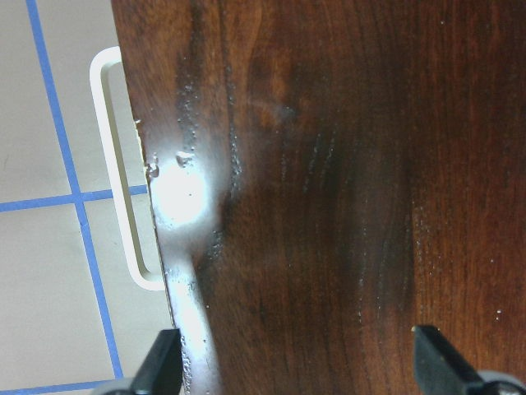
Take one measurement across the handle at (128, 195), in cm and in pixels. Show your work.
True size: about 16.6 cm
Edges: (101, 50), (147, 289)
Apparent size = sqrt((147 - 101)^2 + (289 - 50)^2) = 243 px
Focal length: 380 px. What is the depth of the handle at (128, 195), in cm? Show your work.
Depth = focal length * true size / apparent size = 380 * 16.6 / 243 = 26.0 cm
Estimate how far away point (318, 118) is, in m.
0.20
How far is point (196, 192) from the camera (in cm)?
21.3
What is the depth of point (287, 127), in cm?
20.6
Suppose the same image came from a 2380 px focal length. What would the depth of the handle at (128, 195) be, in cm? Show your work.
Depth = focal length * true size / apparent size = 2380 * 16.6 / 243 = 162.6 cm
